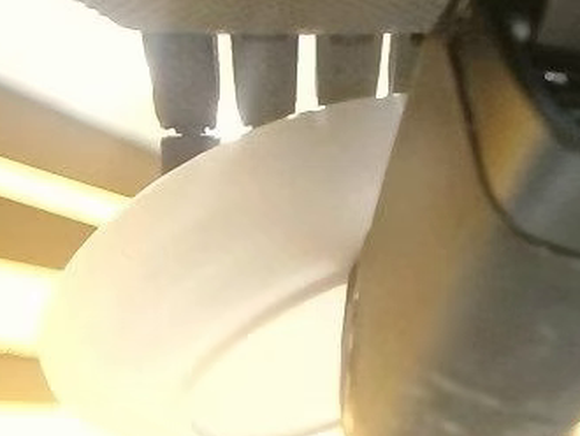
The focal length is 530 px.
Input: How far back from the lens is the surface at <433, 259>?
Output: 62mm
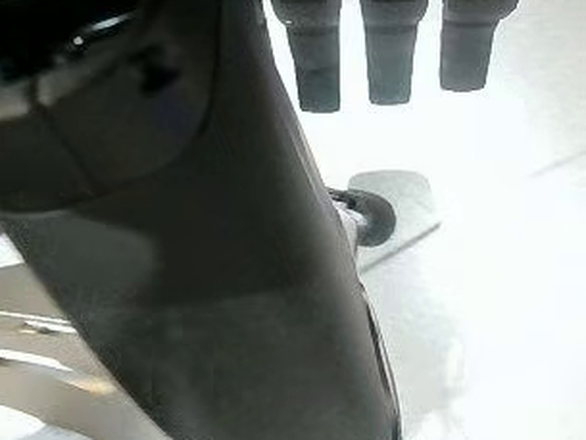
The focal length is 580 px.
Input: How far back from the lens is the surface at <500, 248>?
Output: 646mm
